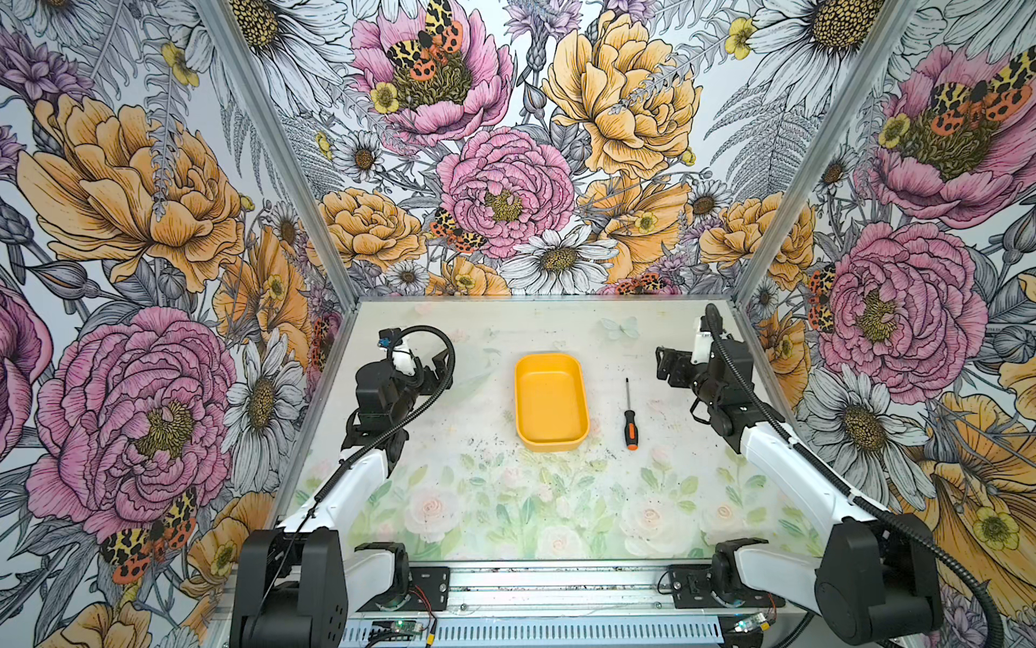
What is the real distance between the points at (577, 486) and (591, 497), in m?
0.037
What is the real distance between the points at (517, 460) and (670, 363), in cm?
39.5
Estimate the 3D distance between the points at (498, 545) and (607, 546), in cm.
21.4
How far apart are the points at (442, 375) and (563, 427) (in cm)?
33.7
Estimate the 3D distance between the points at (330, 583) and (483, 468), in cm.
49.7
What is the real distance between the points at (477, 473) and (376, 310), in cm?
61.2
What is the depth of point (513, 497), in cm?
86.3
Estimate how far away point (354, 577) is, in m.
0.533
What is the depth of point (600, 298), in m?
1.295
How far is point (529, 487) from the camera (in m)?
0.880
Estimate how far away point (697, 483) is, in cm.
88.2
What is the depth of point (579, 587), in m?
0.771
